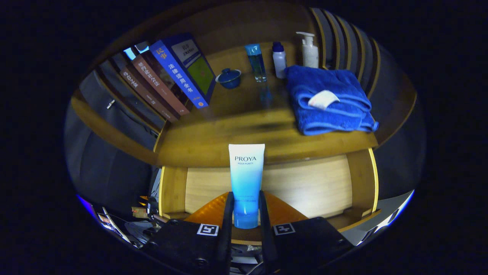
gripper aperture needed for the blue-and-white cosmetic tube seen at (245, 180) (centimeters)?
3.6
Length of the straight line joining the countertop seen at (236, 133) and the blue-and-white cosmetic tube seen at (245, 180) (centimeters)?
13.2
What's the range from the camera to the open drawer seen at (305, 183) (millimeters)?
254
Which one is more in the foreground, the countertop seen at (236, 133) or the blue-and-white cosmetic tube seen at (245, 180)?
blue-and-white cosmetic tube
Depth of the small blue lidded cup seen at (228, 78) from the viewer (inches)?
11.3
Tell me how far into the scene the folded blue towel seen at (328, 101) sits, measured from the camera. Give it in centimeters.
14.8
